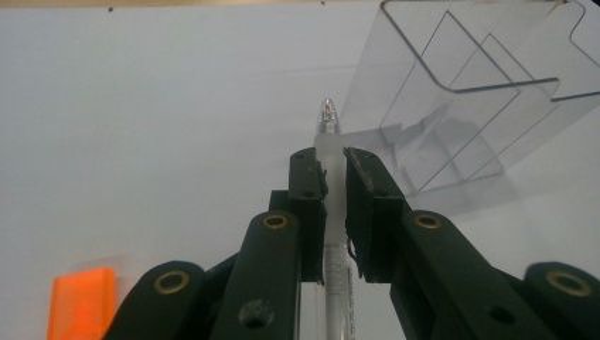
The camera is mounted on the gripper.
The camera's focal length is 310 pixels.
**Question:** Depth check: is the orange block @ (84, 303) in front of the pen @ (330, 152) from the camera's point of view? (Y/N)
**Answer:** N

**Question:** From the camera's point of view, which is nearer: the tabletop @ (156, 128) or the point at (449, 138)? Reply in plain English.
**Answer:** The point at (449, 138), I think.

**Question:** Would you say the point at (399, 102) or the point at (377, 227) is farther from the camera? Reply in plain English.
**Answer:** The point at (399, 102) is farther.

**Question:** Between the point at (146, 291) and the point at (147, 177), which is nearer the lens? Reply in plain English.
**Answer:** Looks like the point at (146, 291).

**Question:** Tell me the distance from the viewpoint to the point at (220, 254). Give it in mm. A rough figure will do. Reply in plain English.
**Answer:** 169mm or so.

